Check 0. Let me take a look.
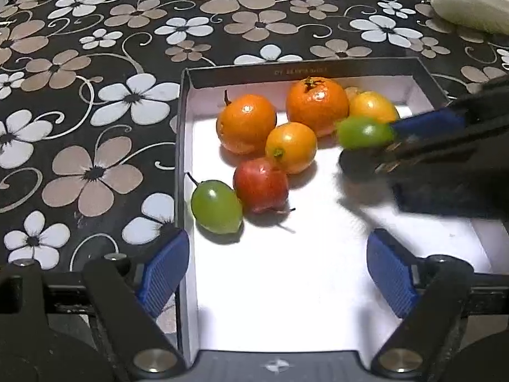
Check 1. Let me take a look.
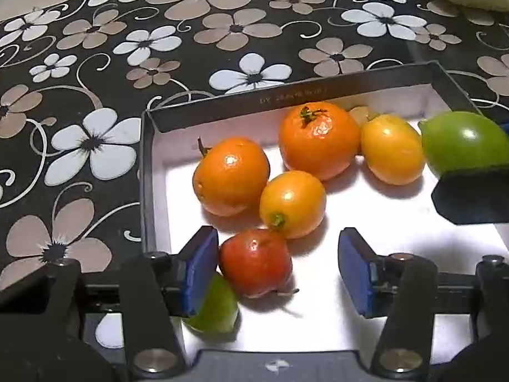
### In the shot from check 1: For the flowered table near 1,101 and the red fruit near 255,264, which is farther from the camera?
the flowered table

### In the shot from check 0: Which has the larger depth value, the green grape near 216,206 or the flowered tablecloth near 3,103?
the flowered tablecloth

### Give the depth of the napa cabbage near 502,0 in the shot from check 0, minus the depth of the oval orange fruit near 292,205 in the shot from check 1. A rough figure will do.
9 inches

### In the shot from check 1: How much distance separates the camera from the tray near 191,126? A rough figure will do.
9 inches

